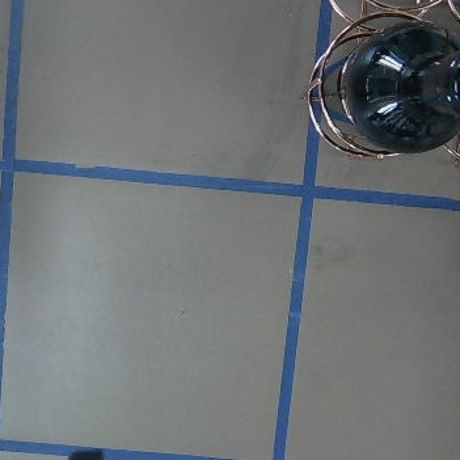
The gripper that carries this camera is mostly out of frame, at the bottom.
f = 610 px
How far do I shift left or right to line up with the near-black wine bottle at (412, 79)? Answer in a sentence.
The left/right displacement of the near-black wine bottle at (412, 79) relative to the tool tip is 7.0cm to the right.
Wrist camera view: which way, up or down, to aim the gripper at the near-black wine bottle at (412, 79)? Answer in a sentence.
The gripper, to aim squarely at the near-black wine bottle at (412, 79), must move in the image up.
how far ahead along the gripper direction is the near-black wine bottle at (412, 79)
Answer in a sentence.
Along the gripper's pointing direction, the near-black wine bottle at (412, 79) lies ahead of the fingertips by 14.9cm.
